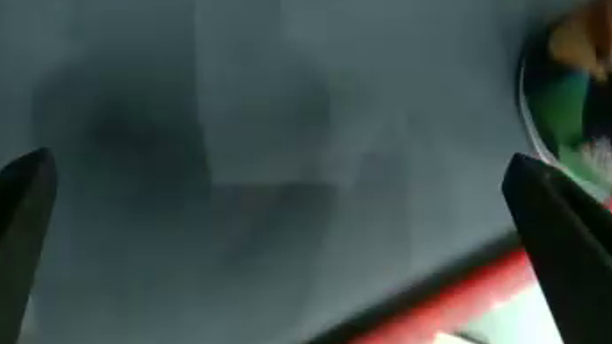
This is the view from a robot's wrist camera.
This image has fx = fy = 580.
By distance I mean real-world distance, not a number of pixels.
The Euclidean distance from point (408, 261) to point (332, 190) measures 0.03 meters.
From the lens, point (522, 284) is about 0.19 meters away.
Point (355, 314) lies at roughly 0.18 meters from the camera.
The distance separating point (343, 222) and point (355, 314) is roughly 0.03 meters.
